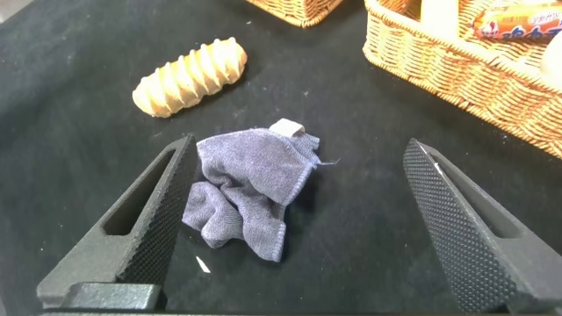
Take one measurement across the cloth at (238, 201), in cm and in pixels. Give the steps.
Physical span ≈ 13.7 cm
Edges: (212, 246), (286, 119)
Apparent span = √((286 - 212)² + (246 - 119)²) = 147 px
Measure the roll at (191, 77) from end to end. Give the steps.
Physical span ≈ 14.4 cm
Edges: (138, 106), (244, 50)
Apparent span = √((244 - 138)² + (106 - 50)²) = 120 px
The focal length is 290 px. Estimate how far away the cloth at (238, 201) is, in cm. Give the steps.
Depth = focal length · physical span / apparent span = 290 · 13.7 / 147 = 27.0 cm
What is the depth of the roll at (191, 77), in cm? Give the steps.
Depth = focal length · physical span / apparent span = 290 · 14.4 / 120 = 34.8 cm
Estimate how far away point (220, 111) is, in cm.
34.1
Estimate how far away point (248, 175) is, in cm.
23.7
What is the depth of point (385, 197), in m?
0.251
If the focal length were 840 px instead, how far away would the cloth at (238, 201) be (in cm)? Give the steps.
Depth = focal length · physical span / apparent span = 840 · 13.7 / 147 = 78.3 cm
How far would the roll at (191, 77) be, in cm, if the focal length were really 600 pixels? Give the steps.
Depth = focal length · physical span / apparent span = 600 · 14.4 / 120 = 72.0 cm
